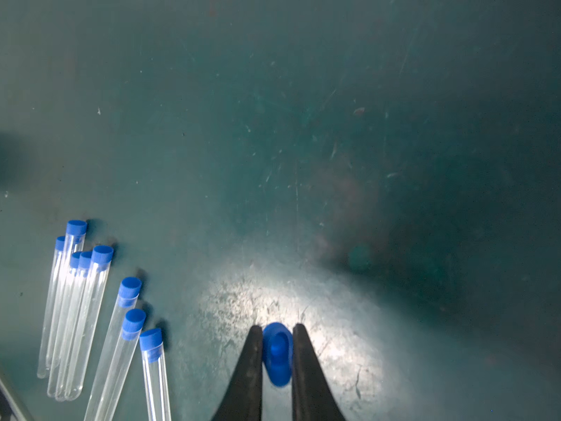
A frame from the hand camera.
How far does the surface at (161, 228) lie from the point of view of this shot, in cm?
about 19.4 centimetres
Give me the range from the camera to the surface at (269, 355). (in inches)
about 3.3 inches
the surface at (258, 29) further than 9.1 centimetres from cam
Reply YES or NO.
YES
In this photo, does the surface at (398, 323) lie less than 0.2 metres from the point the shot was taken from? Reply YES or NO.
YES
